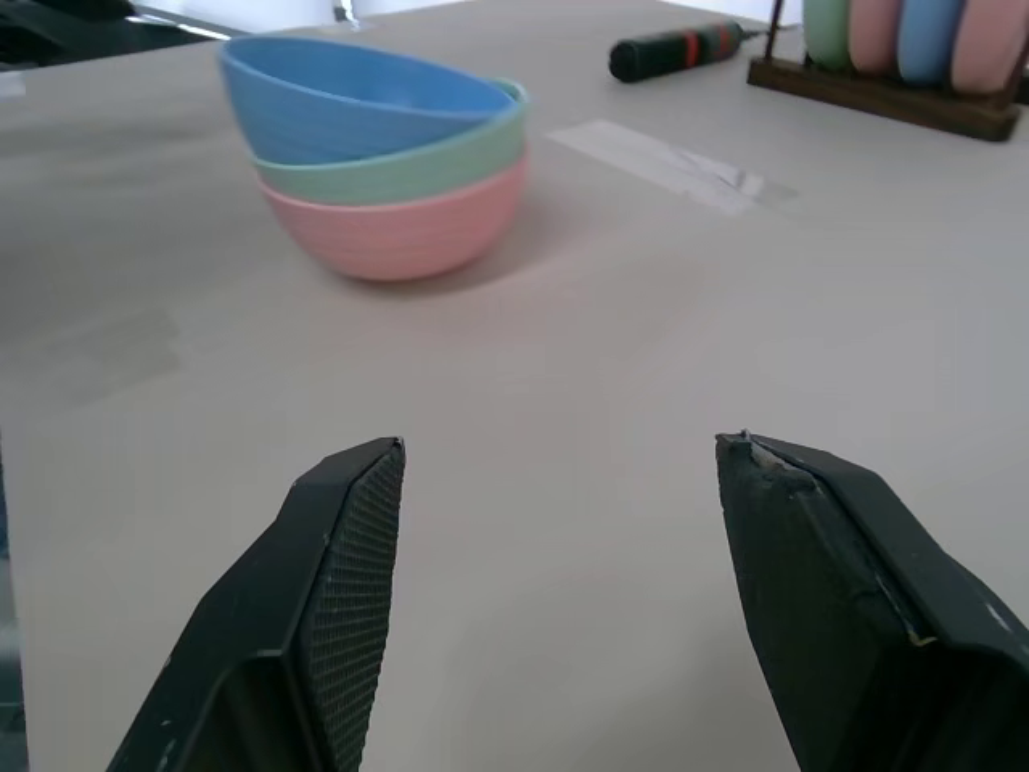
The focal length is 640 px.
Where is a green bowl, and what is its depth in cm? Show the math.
Pixel: (423, 172)
Edges: (286, 195), (524, 119)
Apparent size = sqrt((524 - 286)^2 + (195 - 119)^2) = 250 px
Actual size: about 10.8 cm
Distance = focal length * actual size / apparent size = 640 * 10.8 / 250 = 27.6 cm
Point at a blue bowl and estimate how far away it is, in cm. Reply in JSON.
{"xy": [312, 100], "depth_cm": 24.8}
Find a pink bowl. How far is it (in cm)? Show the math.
Pixel: (412, 240)
Edges: (292, 236), (514, 213)
Apparent size = sqrt((514 - 292)^2 + (236 - 213)^2) = 223 px
Actual size: about 10.4 cm
Distance = focal length * actual size / apparent size = 640 * 10.4 / 223 = 29.8 cm
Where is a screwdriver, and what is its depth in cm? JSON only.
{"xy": [684, 49], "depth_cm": 56.5}
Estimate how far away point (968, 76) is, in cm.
44.5
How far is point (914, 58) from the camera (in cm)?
46.0
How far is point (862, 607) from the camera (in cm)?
6.1
